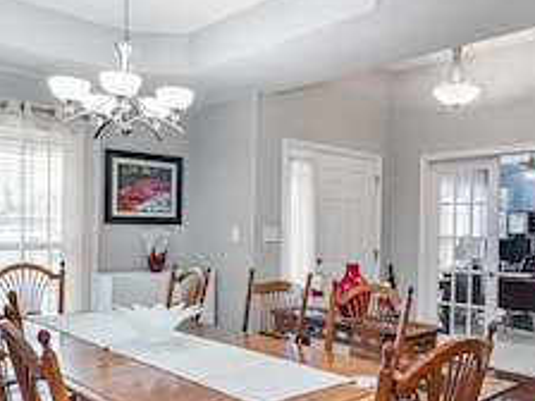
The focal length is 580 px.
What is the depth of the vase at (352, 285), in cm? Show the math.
Opposite edges: (353, 261), (344, 316)
Real size ≈ 40.3 cm
Apparent size = sqrt((353 - 344)^2 + (316 - 261)^2) = 56 px
Distance = focal length * real size / apparent size = 580 * 40.3 / 56 = 417.4 cm
